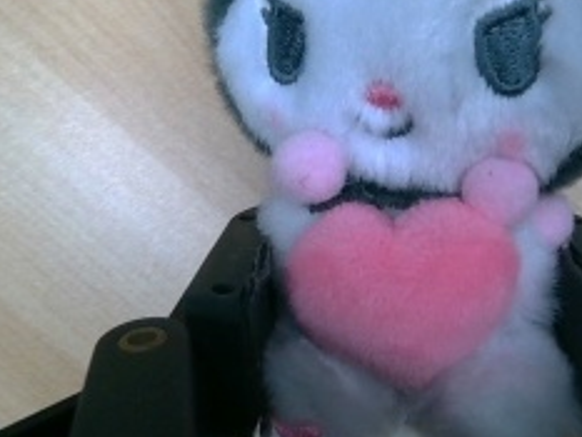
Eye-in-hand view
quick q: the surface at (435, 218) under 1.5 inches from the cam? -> no
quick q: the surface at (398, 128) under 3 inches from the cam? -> yes
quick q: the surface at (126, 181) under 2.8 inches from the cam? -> no
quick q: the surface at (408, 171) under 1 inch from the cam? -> no
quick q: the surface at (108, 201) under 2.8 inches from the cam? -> no
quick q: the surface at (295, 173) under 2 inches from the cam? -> no
